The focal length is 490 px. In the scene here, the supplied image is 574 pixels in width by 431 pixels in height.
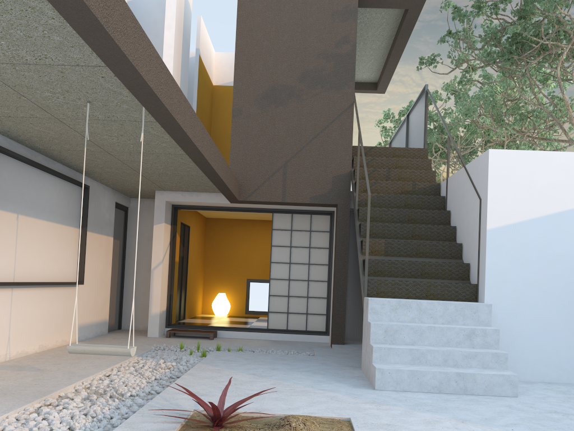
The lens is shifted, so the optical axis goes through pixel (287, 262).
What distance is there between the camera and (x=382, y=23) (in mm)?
8206

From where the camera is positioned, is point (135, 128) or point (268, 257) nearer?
point (135, 128)

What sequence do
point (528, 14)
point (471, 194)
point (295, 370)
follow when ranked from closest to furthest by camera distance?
1. point (295, 370)
2. point (471, 194)
3. point (528, 14)

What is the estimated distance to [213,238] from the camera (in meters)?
10.6

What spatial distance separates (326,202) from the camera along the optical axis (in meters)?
7.04

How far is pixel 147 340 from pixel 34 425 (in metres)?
3.90

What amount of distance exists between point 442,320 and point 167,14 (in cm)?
613

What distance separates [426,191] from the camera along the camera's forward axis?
6.53 m

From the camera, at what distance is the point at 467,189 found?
547 cm

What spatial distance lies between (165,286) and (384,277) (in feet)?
12.3

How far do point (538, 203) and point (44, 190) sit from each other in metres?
5.19

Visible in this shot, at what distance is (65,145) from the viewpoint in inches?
196

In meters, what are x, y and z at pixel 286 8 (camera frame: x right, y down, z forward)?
(-0.01, -3.68, 7.17)

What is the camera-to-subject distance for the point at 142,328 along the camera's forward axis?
26.8 ft

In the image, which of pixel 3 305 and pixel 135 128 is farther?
pixel 3 305

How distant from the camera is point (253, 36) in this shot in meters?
7.16

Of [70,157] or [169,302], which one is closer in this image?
[70,157]

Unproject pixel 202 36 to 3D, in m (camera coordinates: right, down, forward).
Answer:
(-1.61, -4.29, 9.40)

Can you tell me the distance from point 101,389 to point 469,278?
3776 millimetres

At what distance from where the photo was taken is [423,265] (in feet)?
17.3

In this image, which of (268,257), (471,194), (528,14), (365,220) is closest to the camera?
(471,194)

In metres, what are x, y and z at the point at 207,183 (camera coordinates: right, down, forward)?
(-1.07, -1.06, 6.70)

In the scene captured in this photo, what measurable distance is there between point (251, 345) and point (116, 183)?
2.97 metres
